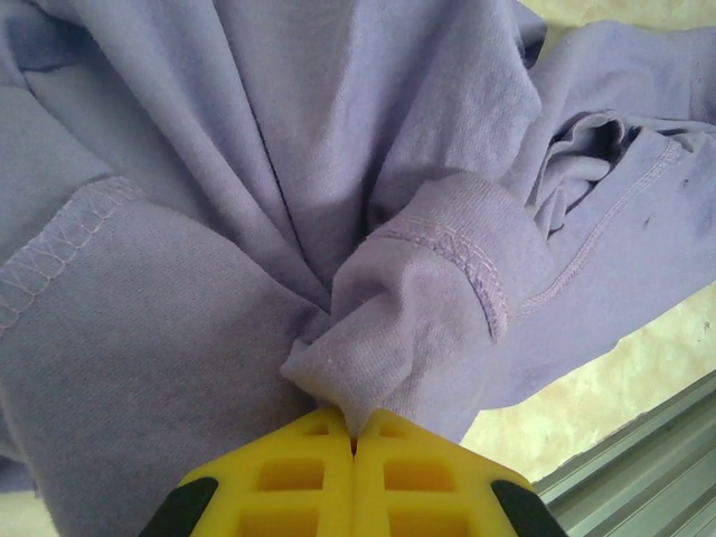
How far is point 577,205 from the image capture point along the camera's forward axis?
20.3cm

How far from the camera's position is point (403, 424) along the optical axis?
83 millimetres

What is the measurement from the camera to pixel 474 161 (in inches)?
3.99

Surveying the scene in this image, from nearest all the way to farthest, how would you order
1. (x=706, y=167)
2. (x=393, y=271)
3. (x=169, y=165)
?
(x=393, y=271)
(x=169, y=165)
(x=706, y=167)

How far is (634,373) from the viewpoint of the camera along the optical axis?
0.881 ft

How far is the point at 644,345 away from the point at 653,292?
0.05 metres

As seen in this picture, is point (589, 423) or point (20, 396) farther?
point (589, 423)

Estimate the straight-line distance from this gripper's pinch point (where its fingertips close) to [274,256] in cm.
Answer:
5.7

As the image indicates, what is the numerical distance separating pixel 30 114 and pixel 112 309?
0.06m

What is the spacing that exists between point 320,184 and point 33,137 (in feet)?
0.25

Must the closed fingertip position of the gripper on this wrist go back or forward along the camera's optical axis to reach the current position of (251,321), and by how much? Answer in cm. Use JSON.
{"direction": "forward", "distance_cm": 1.9}

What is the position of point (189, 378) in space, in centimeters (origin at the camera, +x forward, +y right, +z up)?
(10.4, -3.8, -2.5)

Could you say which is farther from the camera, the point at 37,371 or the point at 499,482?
the point at 37,371

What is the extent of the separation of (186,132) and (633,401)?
0.29 metres

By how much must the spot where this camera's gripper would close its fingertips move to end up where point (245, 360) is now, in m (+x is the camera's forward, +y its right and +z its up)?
(0.015, -0.027, 0.012)

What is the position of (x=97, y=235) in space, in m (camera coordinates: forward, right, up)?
(0.105, -0.061, 0.009)

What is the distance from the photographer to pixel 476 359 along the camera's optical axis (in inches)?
3.81

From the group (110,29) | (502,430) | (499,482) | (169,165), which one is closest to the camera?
(499,482)

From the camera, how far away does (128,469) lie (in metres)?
0.09

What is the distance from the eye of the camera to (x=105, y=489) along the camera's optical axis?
3.62 inches

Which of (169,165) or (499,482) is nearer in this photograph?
(499,482)

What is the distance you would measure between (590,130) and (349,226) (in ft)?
0.52

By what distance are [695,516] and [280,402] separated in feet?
1.07

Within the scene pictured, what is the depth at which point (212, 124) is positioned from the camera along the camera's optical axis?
0.12 meters

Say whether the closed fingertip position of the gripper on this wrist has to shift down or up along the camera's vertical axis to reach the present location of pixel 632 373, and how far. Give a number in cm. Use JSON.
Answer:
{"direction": "down", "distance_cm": 2.8}

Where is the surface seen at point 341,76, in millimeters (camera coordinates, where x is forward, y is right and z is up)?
(110, -2, 49)

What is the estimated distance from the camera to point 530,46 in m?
0.23
